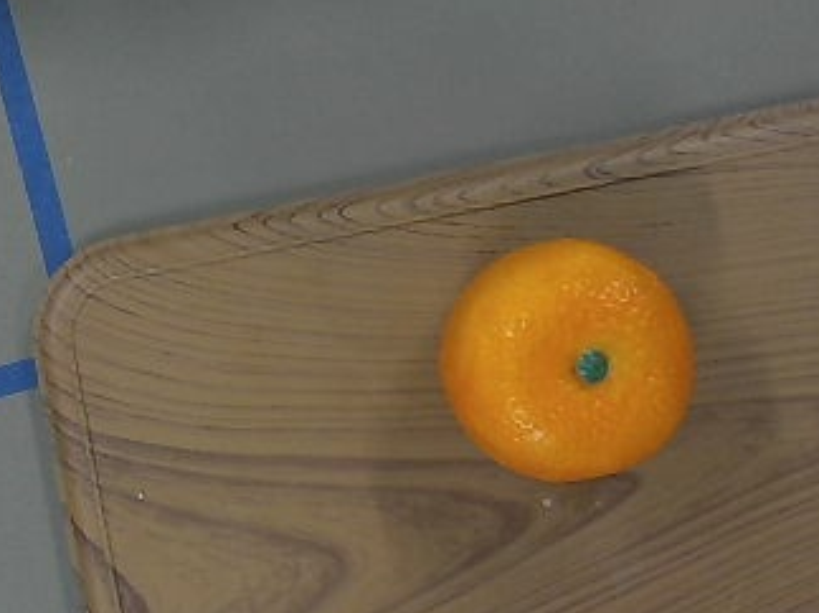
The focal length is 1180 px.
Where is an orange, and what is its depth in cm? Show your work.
Location: (564, 350)
Edges: (448, 400), (687, 321)
Span in the image = √((687 - 448)² + (400 - 321)²) = 252 px
Actual span ≈ 7.1 cm
Distance from the camera = focal length · actual span / span in the image = 1180 · 7.1 / 252 = 33.2 cm
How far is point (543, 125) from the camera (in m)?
0.395
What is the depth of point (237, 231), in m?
0.383
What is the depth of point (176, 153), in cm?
39.5
